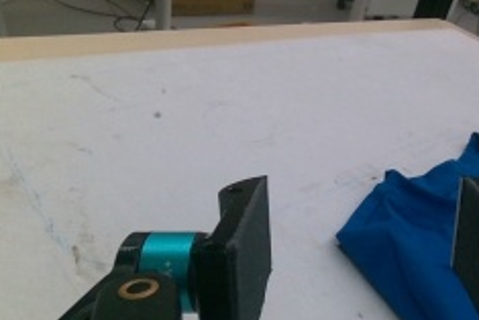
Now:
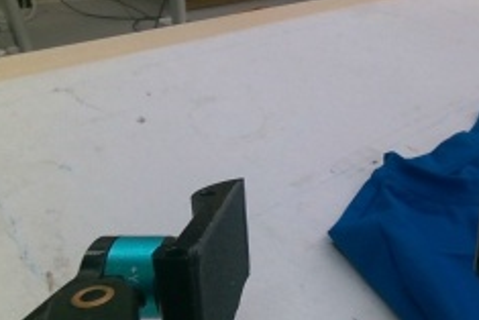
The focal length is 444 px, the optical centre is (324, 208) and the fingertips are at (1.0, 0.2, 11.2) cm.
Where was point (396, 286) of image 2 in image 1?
[398, 286]
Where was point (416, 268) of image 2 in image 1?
[418, 271]
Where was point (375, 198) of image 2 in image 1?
[377, 209]
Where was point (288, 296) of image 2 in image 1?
[300, 289]
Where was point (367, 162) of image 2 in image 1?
[368, 177]
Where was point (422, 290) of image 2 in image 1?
[423, 291]
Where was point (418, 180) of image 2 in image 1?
[415, 197]
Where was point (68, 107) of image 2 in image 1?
[85, 93]
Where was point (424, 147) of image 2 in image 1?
[418, 170]
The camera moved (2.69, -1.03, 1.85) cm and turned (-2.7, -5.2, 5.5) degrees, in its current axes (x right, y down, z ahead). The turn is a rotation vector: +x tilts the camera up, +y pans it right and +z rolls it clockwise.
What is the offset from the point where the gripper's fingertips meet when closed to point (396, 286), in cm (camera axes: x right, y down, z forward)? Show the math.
In image 1: (398, 286)
Lens distortion: small
With the camera's turn undone = (398, 286) rotated by (2.7, 5.2, -5.5) degrees = (446, 256)
Shift in x = 446 - 396 = 50 px
Pixels from centre = 446 - 324 = 122 px
Depth = (focal length · move right - pixels from centre · move ahead) / shift = (444 · 2.69 - 122 · 1.85) / 50 = (1194.36 - 225.7) / 50 = 968.66 / 50 = 19.4 cm
Right of the camera = (x - centre x) · depth / focal length = (396 - 324) · 19.4 / 444 = 3.1 cm
Down from the camera = (y - centre y) · depth / focal length = (286 - 208) · 19.4 / 444 = 3.4 cm
Offset = (right, down, depth) - fingertips = (3.1, 3.4, 19.4) - (1.0, 0.2, 11.2) = (2.1, 3.2, 8.2) cm
Is that point where the fingertips would close? no
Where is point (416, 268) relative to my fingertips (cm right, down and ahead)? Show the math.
In image 1: (418, 271)
Lens distortion: small
With the camera's turn undone = (418, 271) rotated by (2.7, 5.2, -5.5) degrees = (465, 240)
Shift in x = 465 - 416 = 49 px
Pixels from centre = 465 - 324 = 141 px
Depth = (focal length · move right - pixels from centre · move ahead) / shift = (444 · 2.69 - 141 · 1.85) / 49 = (1194.36 - 260.85) / 49 = 933.51 / 49 = 19.1 cm
Right of the camera = (x - centre x) · depth / focal length = (416 - 324) · 19.1 / 444 = 4.0 cm
Down from the camera = (y - centre y) · depth / focal length = (268 - 208) · 19.1 / 444 = 2.6 cm
Offset = (right, down, depth) - fingertips = (4.0, 2.6, 19.1) - (1.0, 0.2, 11.2) = (3.0, 2.4, 7.9) cm
Is that point where the fingertips would close? no
